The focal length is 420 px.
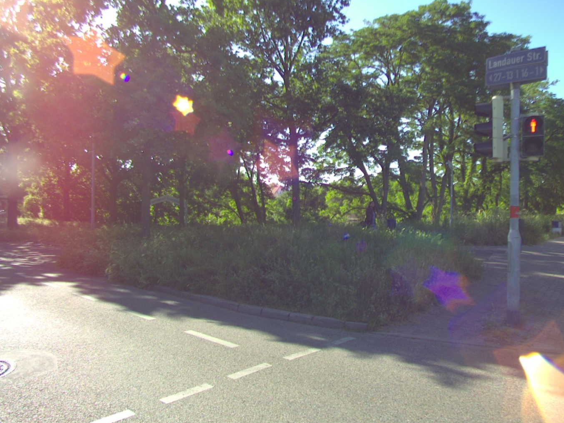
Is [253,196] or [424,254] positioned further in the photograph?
[253,196]

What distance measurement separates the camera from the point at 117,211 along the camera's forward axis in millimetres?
35527

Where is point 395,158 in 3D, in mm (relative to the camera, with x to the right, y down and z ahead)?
(6966, -3165, 25121)

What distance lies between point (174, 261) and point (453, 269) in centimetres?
532

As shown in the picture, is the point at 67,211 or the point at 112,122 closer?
the point at 112,122

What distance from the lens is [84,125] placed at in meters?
11.5

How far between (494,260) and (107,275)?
925 centimetres

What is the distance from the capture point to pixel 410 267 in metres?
6.56

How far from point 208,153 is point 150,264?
342 cm

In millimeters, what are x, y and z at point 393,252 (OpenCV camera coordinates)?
(1916, 676, 7032)

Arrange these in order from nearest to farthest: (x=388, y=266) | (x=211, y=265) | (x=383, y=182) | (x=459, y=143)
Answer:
(x=388, y=266), (x=211, y=265), (x=383, y=182), (x=459, y=143)

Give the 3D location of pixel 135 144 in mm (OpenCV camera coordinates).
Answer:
(-4239, -1898, 12345)

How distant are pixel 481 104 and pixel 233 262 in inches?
191

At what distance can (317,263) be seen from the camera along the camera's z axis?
23.5 ft

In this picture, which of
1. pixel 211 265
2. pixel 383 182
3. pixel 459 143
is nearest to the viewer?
pixel 211 265

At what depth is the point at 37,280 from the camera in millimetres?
9536

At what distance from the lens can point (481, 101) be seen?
18.4ft

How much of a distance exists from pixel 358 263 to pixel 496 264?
4.77 m

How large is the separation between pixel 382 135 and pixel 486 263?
31.5 ft

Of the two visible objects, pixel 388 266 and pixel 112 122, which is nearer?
pixel 388 266

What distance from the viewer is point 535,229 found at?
14.5m

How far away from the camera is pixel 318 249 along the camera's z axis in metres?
7.27

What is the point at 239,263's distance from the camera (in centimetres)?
758
